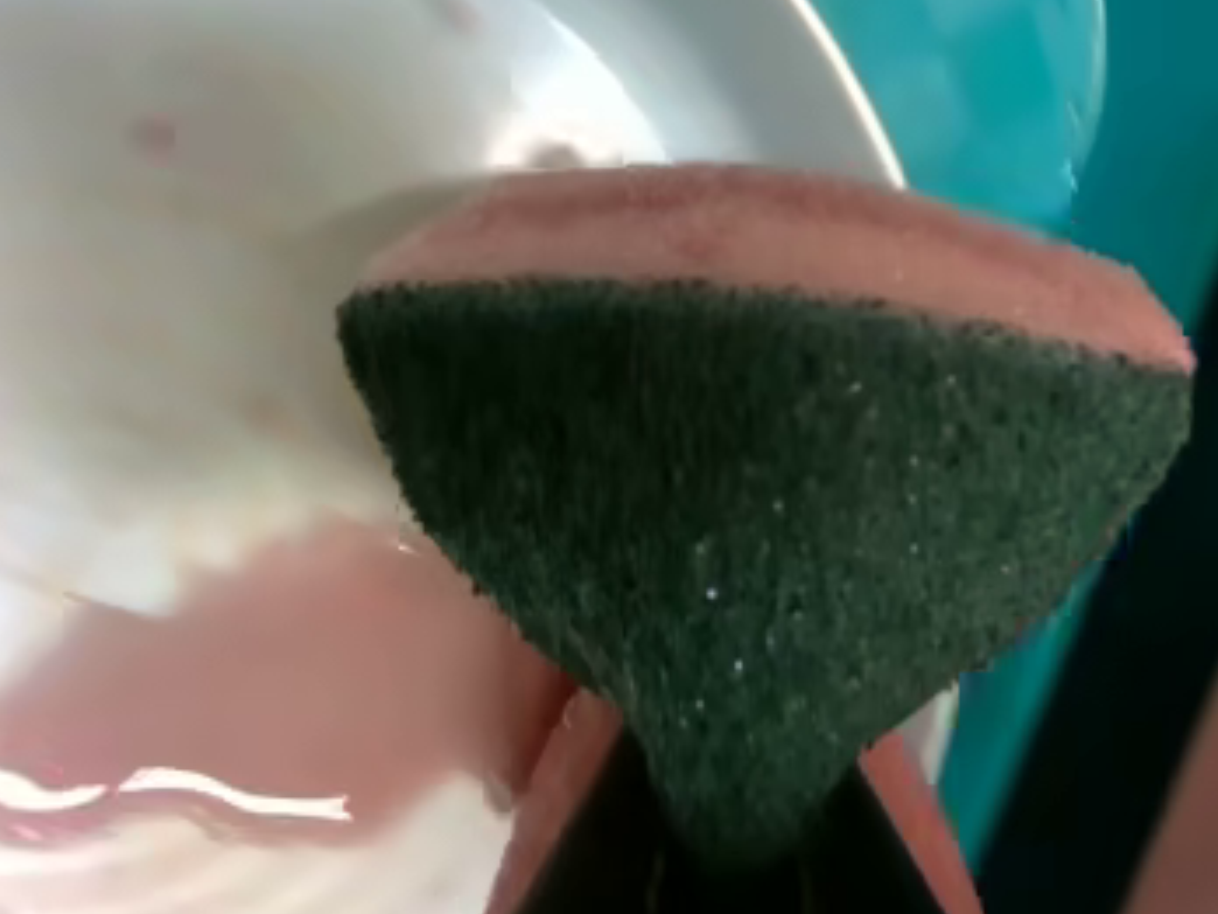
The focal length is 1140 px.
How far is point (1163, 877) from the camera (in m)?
0.165
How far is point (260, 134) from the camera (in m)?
0.115
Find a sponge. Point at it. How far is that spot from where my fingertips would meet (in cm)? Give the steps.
Where the fingertips would meet: pixel (722, 762), depth ≈ 9.5 cm
Sponge: pixel (778, 407), depth ≈ 6.6 cm
Forward = object depth − fingertip depth = 6.6 − 9.5 = -2.9 cm
Right of the fingertips ≈ 0.3 cm
Down from the fingertips ≈ -3.1 cm
Distance = √(forward² + right² + down²) = √((-2.9)² + 0.3² + (-3.1)²) = 4.3 cm
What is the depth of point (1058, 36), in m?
0.138
